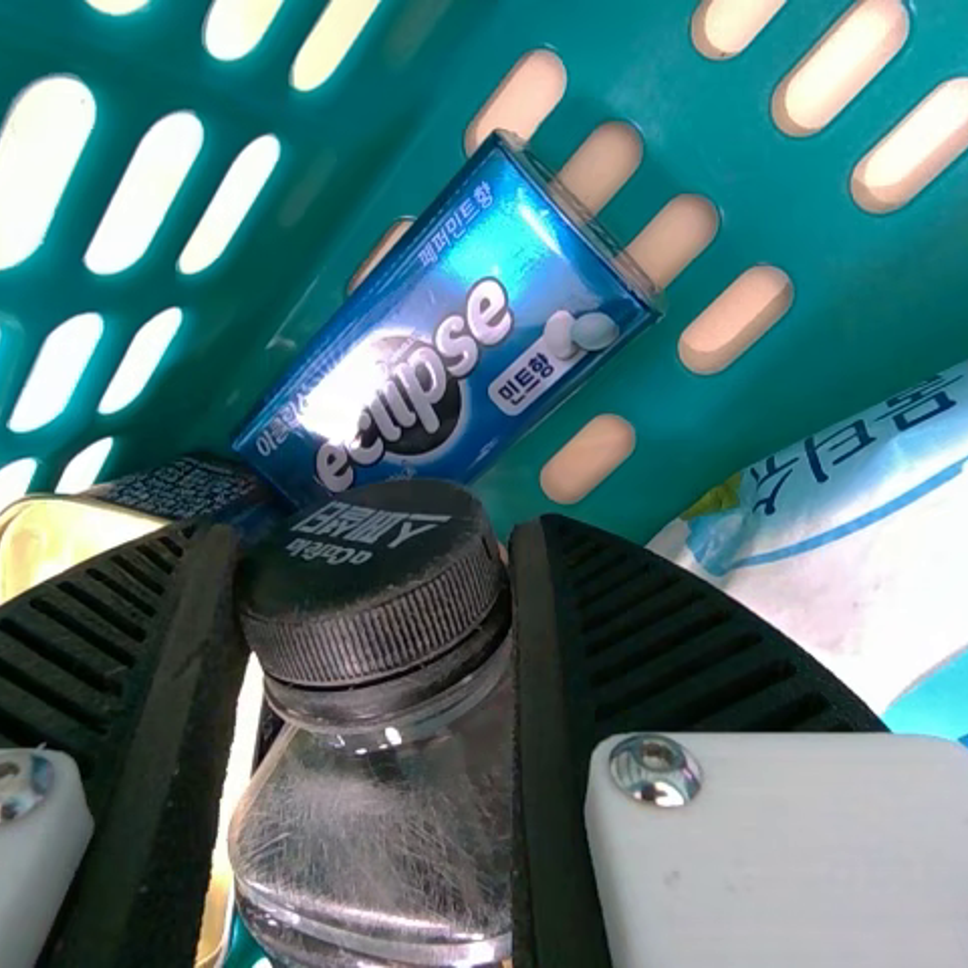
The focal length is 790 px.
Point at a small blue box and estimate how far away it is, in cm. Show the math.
Location: (503, 297)
Edges: (364, 284), (516, 437)
Apparent size = √((516 - 364)² + (437 - 284)²) = 216 px
Real size ≈ 3.6 cm
Distance from the camera = focal length · real size / apparent size = 790 · 3.6 / 216 = 13.2 cm
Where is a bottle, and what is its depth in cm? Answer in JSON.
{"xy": [355, 886], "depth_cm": 10.1}
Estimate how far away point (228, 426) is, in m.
0.162
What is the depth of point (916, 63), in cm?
11.8
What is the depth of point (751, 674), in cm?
8.5
